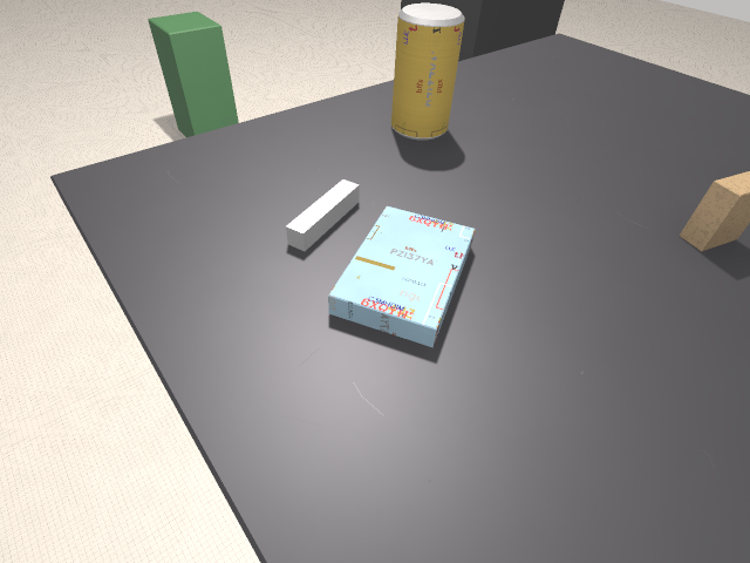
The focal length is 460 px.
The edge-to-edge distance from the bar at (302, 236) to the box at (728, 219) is 287 millimeters.
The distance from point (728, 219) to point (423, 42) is 308 millimeters.
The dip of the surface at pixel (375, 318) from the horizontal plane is 90 degrees.
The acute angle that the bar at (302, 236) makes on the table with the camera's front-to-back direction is 28 degrees.
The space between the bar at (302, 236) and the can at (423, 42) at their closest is 133 millimeters.
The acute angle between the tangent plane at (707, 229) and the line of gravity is 0 degrees.
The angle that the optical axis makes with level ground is 44 degrees.
